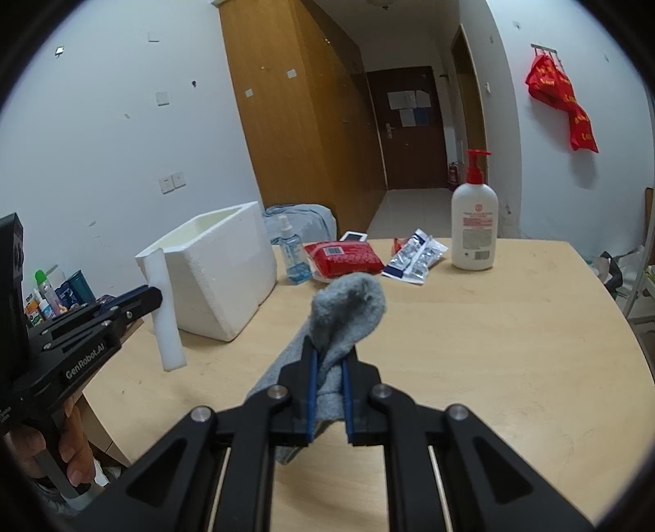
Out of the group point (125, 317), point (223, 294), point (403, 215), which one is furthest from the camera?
point (403, 215)

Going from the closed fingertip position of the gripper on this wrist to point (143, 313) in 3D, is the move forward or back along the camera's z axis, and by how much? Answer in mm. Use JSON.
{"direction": "forward", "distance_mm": 22}

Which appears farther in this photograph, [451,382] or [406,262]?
[406,262]

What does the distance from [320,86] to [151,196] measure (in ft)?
4.493

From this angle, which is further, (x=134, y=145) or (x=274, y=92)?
(x=274, y=92)

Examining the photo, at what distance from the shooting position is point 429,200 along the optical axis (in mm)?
3117

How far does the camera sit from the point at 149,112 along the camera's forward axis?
2.795ft

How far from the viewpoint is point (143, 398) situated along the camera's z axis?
269 millimetres

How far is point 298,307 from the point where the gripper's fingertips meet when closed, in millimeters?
276

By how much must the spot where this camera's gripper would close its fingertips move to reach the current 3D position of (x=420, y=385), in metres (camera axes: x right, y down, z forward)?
(0.095, 0.076, 0.104)

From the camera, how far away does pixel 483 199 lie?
31.0cm

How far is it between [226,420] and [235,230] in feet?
1.090

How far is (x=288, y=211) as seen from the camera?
67.90 inches

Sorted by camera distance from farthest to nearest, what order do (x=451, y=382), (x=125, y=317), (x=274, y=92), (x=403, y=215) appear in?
1. (x=403, y=215)
2. (x=274, y=92)
3. (x=451, y=382)
4. (x=125, y=317)

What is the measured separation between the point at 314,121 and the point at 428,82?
9.191 ft

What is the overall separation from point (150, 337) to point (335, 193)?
5.185ft

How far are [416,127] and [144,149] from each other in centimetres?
364.0

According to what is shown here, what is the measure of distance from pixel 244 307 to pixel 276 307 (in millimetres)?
55

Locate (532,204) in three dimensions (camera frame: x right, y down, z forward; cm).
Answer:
(125.3, -45.7, 110.6)

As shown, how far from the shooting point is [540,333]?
231 millimetres

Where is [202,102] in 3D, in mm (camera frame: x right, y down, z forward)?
(-814, -1139, 1172)

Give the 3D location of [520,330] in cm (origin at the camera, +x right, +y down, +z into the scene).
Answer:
(24.9, 6.7, 24.9)

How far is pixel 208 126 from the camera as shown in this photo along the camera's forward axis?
1266mm

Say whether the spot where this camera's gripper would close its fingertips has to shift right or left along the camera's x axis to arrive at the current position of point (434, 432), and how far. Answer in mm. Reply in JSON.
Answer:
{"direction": "right", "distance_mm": 30}

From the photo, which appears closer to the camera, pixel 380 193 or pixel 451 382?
pixel 451 382

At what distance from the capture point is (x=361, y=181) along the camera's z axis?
2385 millimetres

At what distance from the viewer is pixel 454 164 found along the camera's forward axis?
3.210 metres
